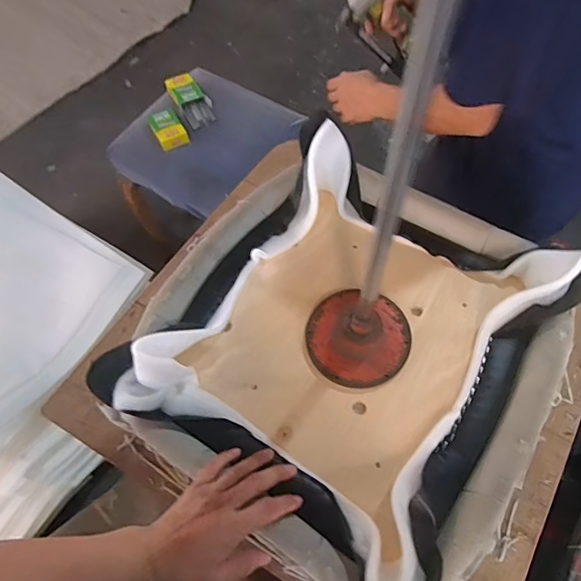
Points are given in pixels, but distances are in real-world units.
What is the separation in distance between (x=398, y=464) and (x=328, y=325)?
0.206 metres

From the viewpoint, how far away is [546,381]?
0.563 meters

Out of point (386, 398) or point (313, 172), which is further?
point (313, 172)

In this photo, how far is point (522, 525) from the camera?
1.785ft

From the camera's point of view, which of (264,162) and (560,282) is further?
(264,162)

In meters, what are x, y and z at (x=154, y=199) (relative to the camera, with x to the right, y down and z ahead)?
(-0.450, -0.299, 1.607)

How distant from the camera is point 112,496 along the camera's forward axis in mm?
1288

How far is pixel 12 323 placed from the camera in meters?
1.198

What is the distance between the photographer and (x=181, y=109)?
1368mm

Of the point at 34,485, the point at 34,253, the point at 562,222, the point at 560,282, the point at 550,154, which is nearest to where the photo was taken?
the point at 560,282

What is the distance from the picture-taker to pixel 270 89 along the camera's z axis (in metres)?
2.570

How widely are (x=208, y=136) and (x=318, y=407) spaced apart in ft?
3.199

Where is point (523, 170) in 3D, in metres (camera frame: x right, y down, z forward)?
(0.362, -0.186, 0.682)

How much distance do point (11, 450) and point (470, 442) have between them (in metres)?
1.145

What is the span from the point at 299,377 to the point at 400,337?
0.151 m

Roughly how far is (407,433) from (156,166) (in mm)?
1055

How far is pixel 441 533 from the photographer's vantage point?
1.642 feet

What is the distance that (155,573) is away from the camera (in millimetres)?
448

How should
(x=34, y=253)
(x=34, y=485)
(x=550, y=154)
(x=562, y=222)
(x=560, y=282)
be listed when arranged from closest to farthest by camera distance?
(x=560, y=282), (x=550, y=154), (x=562, y=222), (x=34, y=485), (x=34, y=253)

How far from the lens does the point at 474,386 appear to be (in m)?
0.584

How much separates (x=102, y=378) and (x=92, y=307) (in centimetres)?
65.5

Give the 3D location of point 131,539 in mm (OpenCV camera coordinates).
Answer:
(-157, 250, 458)

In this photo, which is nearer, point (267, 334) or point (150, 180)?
point (267, 334)
